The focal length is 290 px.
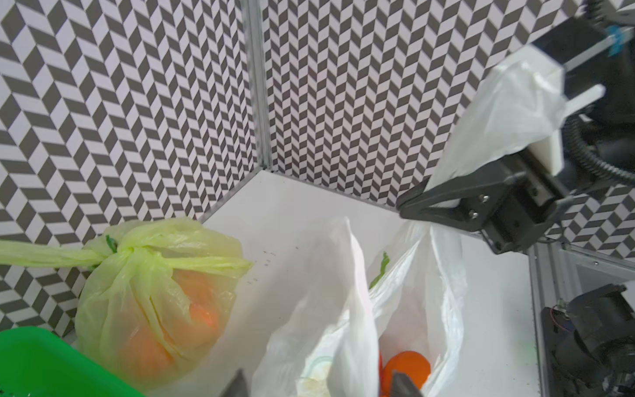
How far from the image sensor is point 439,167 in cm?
23.9

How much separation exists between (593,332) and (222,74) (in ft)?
2.46

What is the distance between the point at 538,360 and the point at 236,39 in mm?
809

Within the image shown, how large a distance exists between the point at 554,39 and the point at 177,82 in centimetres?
55.7

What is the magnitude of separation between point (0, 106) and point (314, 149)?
0.59 m

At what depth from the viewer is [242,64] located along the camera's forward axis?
0.70 metres

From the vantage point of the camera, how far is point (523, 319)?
544 millimetres

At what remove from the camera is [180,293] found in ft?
1.23

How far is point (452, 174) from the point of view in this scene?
0.751 ft

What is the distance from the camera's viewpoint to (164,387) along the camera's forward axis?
40.6 centimetres

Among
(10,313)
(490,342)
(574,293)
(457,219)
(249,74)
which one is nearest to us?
(457,219)

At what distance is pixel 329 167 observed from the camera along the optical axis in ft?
2.65

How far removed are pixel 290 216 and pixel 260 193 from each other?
0.12 meters

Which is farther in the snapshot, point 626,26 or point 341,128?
point 341,128

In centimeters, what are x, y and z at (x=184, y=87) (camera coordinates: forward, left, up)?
(56.7, 25.8, 20.0)

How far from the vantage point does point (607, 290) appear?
0.41 m

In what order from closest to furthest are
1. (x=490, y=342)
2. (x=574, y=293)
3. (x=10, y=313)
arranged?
(x=10, y=313), (x=490, y=342), (x=574, y=293)

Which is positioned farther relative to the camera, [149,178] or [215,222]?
[215,222]

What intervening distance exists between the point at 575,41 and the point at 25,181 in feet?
1.87

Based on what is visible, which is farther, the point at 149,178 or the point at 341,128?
the point at 341,128

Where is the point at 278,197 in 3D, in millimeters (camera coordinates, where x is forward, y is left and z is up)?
(766, 102, -1)

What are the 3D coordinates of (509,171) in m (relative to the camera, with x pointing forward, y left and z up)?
(0.222, -0.138, 0.018)

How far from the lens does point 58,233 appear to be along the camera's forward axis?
420 millimetres
